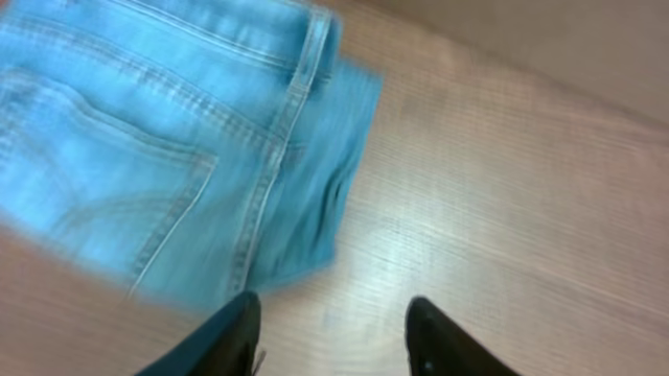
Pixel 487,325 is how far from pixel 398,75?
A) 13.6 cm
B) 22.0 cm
B
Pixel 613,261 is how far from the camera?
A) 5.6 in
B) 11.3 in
B
